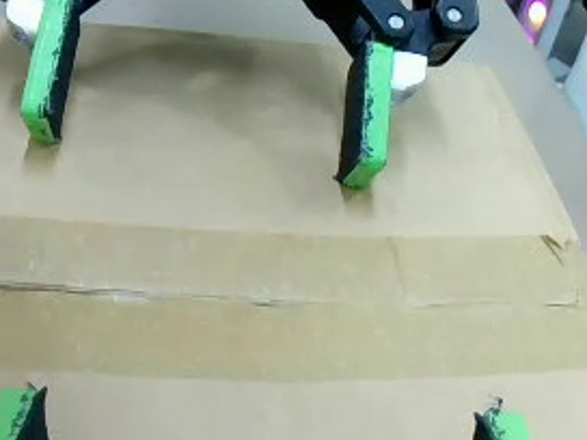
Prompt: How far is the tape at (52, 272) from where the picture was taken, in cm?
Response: 17.3 cm.

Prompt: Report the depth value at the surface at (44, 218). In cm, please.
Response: 18.7 cm.

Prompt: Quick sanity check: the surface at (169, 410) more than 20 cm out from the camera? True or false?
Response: False.

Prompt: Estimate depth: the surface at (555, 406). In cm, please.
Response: 16.8 cm.

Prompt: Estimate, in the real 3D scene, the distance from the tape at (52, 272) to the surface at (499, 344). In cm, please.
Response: 10.7 cm.

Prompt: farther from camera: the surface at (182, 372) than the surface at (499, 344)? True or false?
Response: False.

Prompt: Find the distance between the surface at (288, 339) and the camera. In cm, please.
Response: 16.8 cm.

